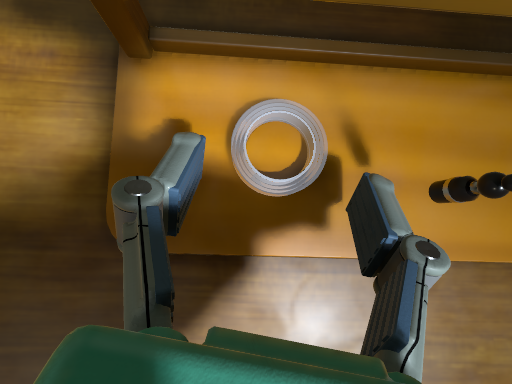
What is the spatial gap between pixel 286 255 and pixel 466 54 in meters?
0.153

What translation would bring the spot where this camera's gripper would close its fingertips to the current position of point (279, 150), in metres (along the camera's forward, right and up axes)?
(0.037, 0.003, 0.021)

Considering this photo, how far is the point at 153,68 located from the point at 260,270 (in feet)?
0.427

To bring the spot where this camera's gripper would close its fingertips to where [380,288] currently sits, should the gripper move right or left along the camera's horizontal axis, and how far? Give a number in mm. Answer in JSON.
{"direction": "right", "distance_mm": 34}

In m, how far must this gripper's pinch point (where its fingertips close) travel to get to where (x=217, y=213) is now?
0.047

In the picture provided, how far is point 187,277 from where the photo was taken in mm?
163

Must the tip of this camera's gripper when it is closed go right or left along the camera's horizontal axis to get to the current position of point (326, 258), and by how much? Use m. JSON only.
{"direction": "right", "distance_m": 0.031}

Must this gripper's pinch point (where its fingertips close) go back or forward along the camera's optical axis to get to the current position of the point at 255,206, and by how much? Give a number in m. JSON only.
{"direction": "forward", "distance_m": 0.033}

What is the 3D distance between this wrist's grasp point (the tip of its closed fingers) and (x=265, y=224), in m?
0.039

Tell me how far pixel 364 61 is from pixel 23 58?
19.8 centimetres

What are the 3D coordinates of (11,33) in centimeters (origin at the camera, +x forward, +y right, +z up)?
(16.9, -14.3, 9.3)

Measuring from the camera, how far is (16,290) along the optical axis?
15.6cm

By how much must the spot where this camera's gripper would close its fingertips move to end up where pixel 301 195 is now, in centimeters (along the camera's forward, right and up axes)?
(3.5, 1.5, -0.5)

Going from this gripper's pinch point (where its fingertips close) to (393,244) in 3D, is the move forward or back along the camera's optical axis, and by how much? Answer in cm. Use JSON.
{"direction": "back", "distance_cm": 2.9}

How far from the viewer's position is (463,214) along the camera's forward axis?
0.167m

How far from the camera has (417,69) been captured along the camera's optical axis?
173 mm

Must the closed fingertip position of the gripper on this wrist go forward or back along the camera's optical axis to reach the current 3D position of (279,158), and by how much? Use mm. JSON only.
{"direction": "forward", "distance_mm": 37}

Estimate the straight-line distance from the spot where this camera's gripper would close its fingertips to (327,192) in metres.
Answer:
0.048

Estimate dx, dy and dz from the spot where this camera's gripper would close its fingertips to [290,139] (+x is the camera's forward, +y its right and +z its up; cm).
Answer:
(3.8, 0.9, 2.7)

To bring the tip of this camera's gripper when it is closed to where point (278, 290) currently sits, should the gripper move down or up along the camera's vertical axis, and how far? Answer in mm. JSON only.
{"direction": "down", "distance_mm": 60}
